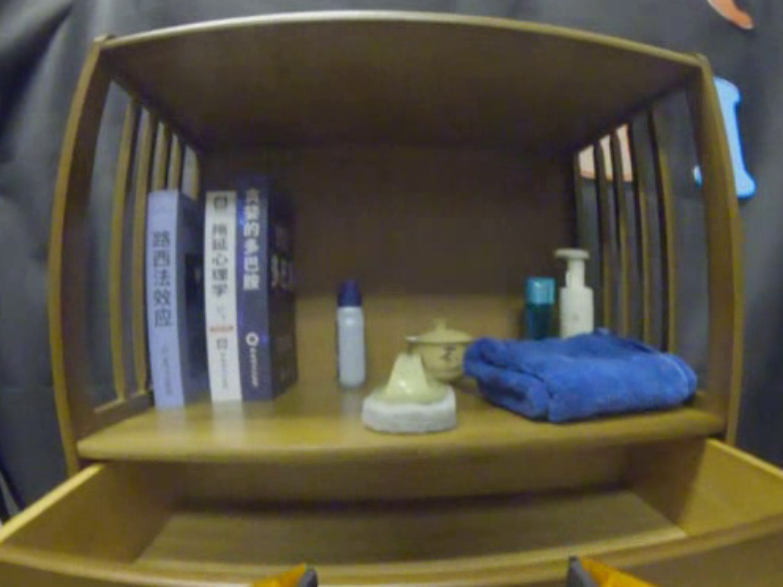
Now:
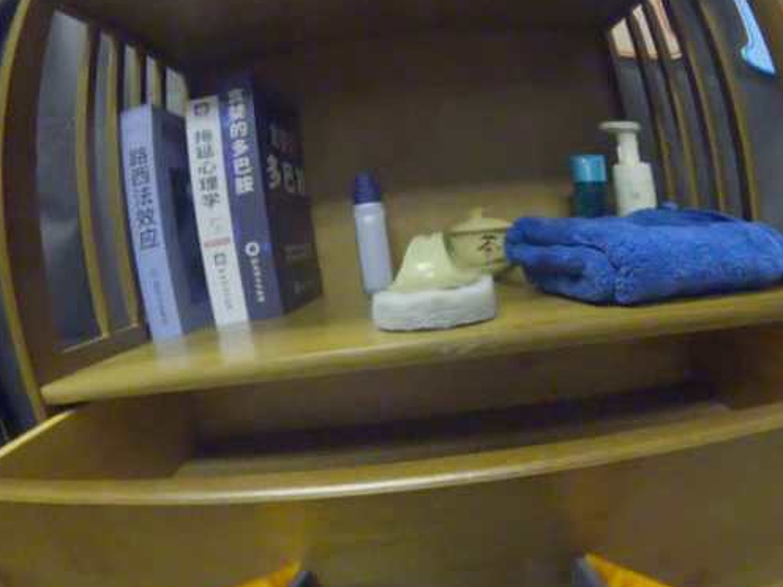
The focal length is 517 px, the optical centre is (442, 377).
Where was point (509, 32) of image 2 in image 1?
[489, 152]
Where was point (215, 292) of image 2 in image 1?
[214, 372]
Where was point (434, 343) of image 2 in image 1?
[411, 444]
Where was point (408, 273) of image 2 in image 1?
[392, 388]
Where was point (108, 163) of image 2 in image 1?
[134, 238]
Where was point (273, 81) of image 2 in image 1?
[283, 183]
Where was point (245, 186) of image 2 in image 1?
[252, 283]
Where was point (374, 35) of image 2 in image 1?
[373, 143]
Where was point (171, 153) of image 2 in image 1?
[188, 239]
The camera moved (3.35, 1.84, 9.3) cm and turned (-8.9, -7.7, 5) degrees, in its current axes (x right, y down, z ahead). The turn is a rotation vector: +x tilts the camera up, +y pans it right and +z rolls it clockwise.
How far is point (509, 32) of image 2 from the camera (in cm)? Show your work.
Match in image 1: (489, 152)
Lens distortion: too large to triangulate
Depth ≈ 50.7 cm
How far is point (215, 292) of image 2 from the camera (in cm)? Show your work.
Match in image 1: (214, 372)
Lens distortion: too large to triangulate
Depth ≈ 43.8 cm
